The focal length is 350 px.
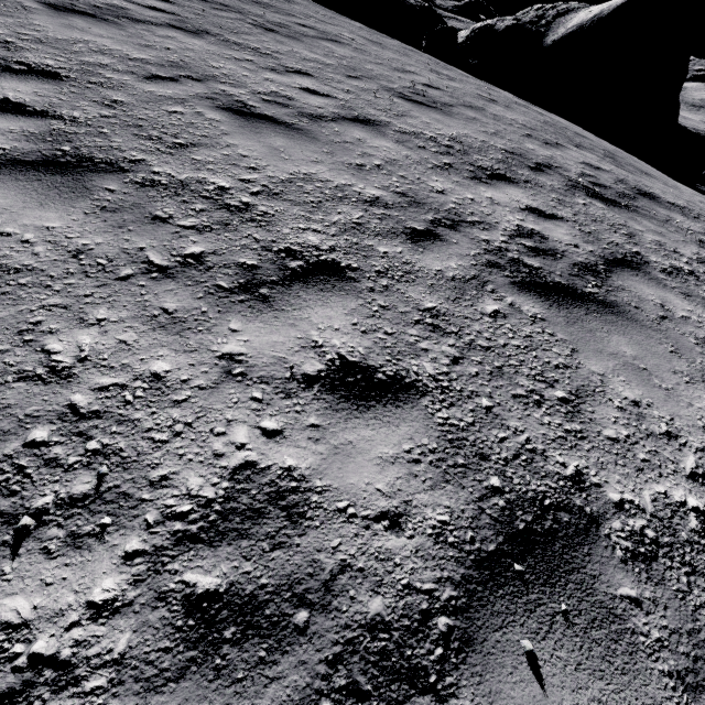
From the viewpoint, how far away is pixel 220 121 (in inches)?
161

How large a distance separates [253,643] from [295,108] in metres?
5.89

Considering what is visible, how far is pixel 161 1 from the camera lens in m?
7.38

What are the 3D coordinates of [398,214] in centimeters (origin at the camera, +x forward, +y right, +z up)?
(361, 47, 142)

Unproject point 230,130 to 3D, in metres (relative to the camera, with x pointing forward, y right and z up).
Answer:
(4.00, -1.38, 2.52)

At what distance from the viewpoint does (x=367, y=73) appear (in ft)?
25.2

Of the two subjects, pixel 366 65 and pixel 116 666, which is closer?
pixel 116 666

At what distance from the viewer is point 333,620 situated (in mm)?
1304

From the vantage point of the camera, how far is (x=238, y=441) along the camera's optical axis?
1.67 metres

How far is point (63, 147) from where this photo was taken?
2973 mm

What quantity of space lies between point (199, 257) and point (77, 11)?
21.5ft

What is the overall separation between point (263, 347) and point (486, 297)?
76.2 inches

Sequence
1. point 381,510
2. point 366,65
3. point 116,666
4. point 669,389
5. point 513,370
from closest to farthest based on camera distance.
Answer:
point 116,666 < point 381,510 < point 513,370 < point 669,389 < point 366,65

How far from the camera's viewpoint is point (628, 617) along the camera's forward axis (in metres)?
1.55

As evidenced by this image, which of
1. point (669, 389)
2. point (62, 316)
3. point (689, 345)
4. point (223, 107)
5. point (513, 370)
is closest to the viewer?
point (62, 316)

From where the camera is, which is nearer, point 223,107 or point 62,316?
point 62,316

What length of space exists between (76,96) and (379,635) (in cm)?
529

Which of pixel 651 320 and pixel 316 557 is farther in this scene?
pixel 651 320

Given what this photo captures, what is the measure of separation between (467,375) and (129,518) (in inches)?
76.7

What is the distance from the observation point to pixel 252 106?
466cm

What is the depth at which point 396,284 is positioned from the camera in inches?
110

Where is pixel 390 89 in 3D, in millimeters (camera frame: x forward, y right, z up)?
(7227, 779, 5386)

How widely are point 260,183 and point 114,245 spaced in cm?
153
